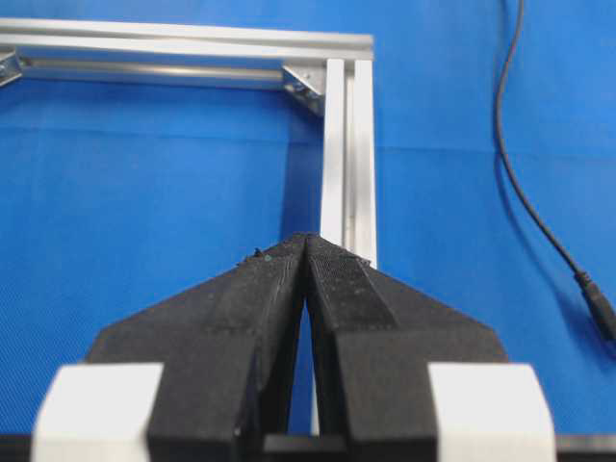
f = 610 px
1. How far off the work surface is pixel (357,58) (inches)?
1.0 inches
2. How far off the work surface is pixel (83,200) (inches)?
0.0 inches
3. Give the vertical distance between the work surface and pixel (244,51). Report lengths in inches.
1.0 inches
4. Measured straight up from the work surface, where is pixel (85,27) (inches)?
1.1 inches
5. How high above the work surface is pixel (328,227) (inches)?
0.8 inches
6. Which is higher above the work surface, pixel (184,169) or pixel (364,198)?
Pixel (364,198)
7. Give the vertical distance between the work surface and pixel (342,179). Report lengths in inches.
0.7 inches
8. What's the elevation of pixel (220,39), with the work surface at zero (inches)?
1.0 inches
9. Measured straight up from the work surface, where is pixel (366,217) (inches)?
0.9 inches
